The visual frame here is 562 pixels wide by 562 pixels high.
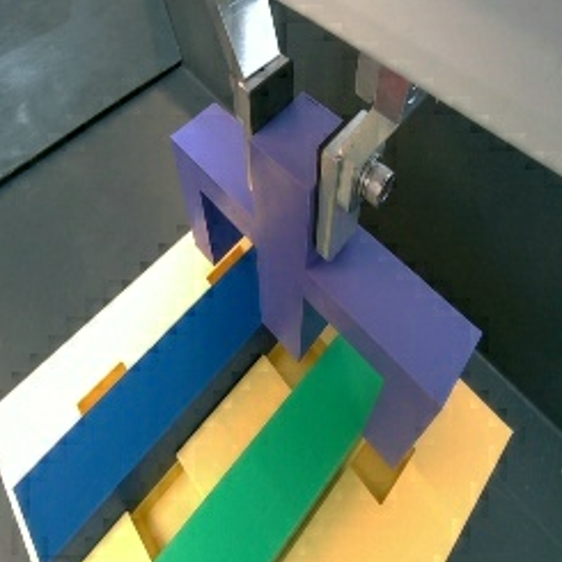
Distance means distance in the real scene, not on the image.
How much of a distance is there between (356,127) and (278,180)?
33 millimetres

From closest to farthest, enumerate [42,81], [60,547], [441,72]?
[441,72] → [60,547] → [42,81]

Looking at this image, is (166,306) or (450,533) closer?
(450,533)

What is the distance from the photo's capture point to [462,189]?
25.1 cm

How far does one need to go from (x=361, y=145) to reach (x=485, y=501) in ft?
0.747

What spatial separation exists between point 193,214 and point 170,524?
0.466ft

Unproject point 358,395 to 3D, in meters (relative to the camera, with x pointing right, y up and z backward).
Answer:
(0.042, -0.047, -0.195)

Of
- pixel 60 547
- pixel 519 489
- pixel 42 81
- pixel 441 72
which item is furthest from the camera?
pixel 42 81

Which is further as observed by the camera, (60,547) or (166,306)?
(166,306)

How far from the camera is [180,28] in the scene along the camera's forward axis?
0.437m

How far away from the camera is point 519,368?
26.7 centimetres

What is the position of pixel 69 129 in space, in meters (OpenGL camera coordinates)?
(-0.242, 0.130, -0.405)

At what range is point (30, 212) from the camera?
0.365 meters

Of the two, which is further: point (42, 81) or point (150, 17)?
point (150, 17)

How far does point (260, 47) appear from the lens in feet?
0.430

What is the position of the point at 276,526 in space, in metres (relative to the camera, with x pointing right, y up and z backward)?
(-0.002, -0.087, -0.169)

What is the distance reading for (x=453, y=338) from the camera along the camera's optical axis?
0.137 meters

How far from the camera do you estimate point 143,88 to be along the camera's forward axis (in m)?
0.447

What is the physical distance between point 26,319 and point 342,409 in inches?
11.23

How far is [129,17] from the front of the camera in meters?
0.431

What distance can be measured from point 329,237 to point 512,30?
0.082 metres

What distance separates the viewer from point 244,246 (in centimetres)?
27.3

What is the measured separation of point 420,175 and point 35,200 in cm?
37.8
